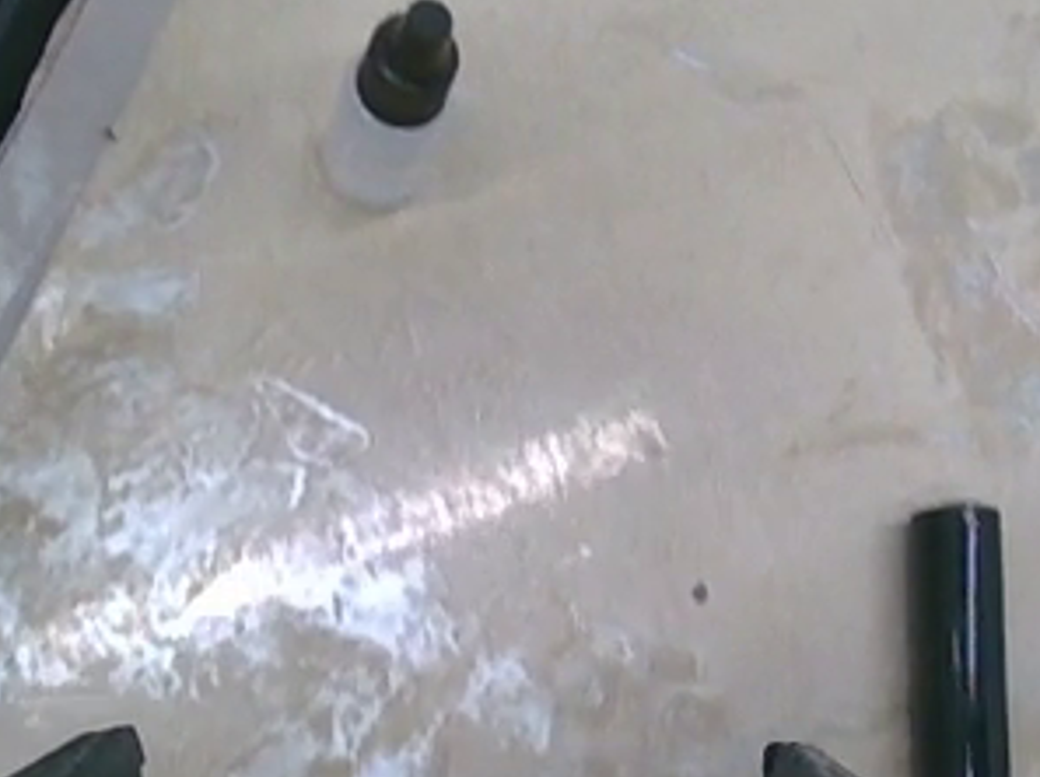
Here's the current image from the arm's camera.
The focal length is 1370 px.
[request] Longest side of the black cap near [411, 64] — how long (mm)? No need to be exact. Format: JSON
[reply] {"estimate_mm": 23}
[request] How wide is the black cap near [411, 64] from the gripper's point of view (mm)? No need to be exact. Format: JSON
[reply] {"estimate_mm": 15}
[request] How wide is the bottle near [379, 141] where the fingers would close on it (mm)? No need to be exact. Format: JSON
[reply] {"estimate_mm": 18}
